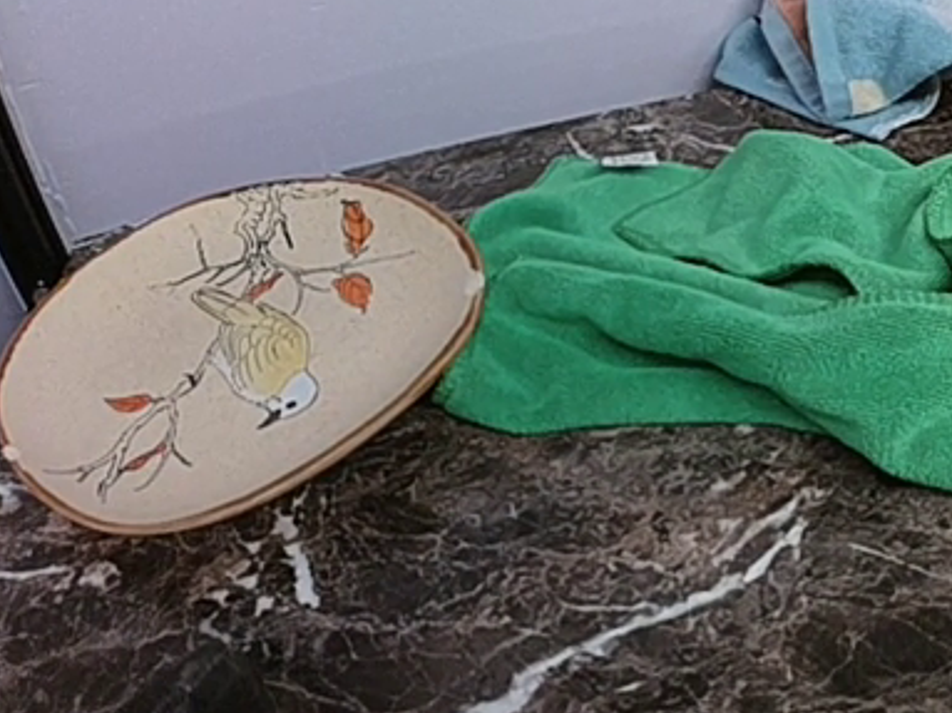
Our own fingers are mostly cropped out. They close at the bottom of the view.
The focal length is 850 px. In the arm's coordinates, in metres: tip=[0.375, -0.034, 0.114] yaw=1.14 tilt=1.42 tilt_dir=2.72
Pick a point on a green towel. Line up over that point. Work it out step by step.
Green towel: at (866, 299)
Going straight down, the gripper lands: below the image
Error right in the image ≈ 0.073 m
Error up in the image ≈ 0.143 m
Image right, in the arm's axes = (cos(yaw), sin(yaw)) = (cos(1.14), sin(1.14)) = (0.418, 0.909)
Image up, in the arm's axes = (-sin(yaw), cos(yaw)) = (-0.909, 0.418)
Move = error right × image right + error up × image up = 0.073 × (0.418, 0.909) + 0.143 × (-0.909, 0.418) = (-0.099, 0.126) m
Target = tip + move = (0.375, -0.034) + (-0.099, 0.126) = (0.276, 0.092) m
Distance to move = √((-0.099)² + 0.126²) = 0.160 m
Lined up before the move (within 0.02 m)? 0.160 ≥ 0.02, so no
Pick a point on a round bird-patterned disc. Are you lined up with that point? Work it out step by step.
Round bird-patterned disc: at (234, 344)
Going straight down, the gripper lands: below the image
Error right in the image ≈ -0.147 m
Error up in the image ≈ 0.187 m
Image right, in the arm's axes = (cos(yaw), sin(yaw)) = (cos(1.14), sin(1.14)) = (0.418, 0.909)
Image up, in the arm's axes = (-sin(yaw), cos(yaw)) = (-0.909, 0.418)
Move = error right × image right + error up × image up = -0.147 × (0.418, 0.909) + 0.187 × (-0.909, 0.418) = (-0.231, -0.055) m
Target = tip + move = (0.375, -0.034) + (-0.231, -0.055) = (0.144, -0.089) m
Distance to move = √((-0.231)² + (-0.055)²) = 0.237 m
Lined up (within 0.02 m)? 0.237 ≥ 0.02, so no
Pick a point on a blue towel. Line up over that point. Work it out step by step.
Blue towel: at (858, 58)
Going straight down, the gripper lands: below the image
Error right in the image ≈ 0.126 m
Error up in the image ≈ 0.343 m
Image right, in the arm's axes = (cos(yaw), sin(yaw)) = (cos(1.14), sin(1.14)) = (0.418, 0.909)
Image up, in the arm's axes = (-sin(yaw), cos(yaw)) = (-0.909, 0.418)
Move = error right × image right + error up × image up = 0.126 × (0.418, 0.909) + 0.343 × (-0.909, 0.418) = (-0.259, 0.258) m
Target = tip + move = (0.375, -0.034) + (-0.259, 0.258) = (0.116, 0.224) m
Distance to move = √((-0.259)² + 0.258²) = 0.366 m
Lined up before the move (within 0.02 m)? 0.366 ≥ 0.02, so no
